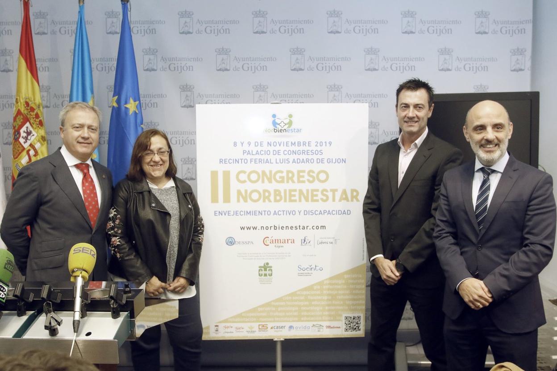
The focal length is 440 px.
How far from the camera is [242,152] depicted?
2.66 meters

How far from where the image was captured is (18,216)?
224cm

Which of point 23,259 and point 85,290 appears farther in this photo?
point 23,259

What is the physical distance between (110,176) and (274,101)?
137 centimetres

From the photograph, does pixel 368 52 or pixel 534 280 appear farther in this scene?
pixel 368 52

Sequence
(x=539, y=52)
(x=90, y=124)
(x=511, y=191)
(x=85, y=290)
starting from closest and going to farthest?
(x=85, y=290)
(x=511, y=191)
(x=90, y=124)
(x=539, y=52)

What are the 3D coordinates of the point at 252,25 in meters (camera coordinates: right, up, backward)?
(-0.20, 1.23, -3.37)

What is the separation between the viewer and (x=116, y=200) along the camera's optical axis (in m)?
2.40

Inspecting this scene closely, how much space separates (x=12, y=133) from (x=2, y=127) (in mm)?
258

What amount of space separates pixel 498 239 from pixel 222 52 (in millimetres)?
2348

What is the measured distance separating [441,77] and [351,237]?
154cm

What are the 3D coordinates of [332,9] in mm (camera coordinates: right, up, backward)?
(411, 1342, -3344)

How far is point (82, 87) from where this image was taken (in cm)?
309

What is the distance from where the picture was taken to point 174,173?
2545mm

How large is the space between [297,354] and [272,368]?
0.22 metres

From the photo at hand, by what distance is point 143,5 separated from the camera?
3.30 metres

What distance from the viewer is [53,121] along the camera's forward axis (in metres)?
3.38

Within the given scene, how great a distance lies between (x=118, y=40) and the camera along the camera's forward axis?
3330mm

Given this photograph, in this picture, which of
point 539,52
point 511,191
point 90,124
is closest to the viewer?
point 511,191

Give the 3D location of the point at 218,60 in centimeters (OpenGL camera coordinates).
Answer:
(-46, 96, -336)

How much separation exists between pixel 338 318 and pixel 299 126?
1222 millimetres

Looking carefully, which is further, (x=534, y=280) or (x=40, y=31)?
(x=40, y=31)

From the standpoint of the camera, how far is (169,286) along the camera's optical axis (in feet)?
7.94
